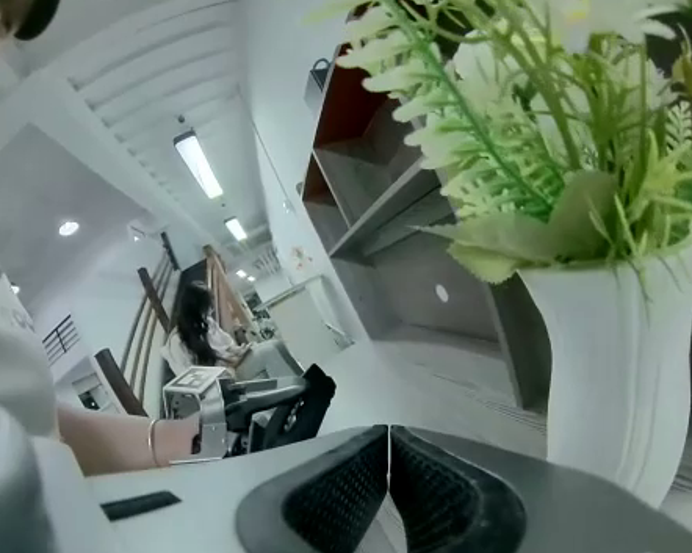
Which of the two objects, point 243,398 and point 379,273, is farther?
point 379,273

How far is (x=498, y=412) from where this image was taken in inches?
9.75

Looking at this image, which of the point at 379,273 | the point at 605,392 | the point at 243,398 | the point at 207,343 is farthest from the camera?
the point at 207,343

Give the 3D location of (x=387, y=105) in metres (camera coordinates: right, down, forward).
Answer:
(0.067, -0.334, 0.414)

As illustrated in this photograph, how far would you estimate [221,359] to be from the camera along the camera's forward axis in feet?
4.171

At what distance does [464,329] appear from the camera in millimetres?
510

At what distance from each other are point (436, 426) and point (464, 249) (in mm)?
330

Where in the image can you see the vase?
(617,361)

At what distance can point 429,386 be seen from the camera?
0.395 metres

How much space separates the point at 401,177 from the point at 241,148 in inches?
117.16

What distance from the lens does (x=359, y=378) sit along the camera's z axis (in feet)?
1.889

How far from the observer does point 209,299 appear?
1283mm

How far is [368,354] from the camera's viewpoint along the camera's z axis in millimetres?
701

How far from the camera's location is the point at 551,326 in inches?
2.78

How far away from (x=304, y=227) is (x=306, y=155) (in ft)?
2.300

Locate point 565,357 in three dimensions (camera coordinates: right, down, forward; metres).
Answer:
(0.088, 0.031, 0.066)

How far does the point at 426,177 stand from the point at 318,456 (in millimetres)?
312

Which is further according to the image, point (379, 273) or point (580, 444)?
point (379, 273)
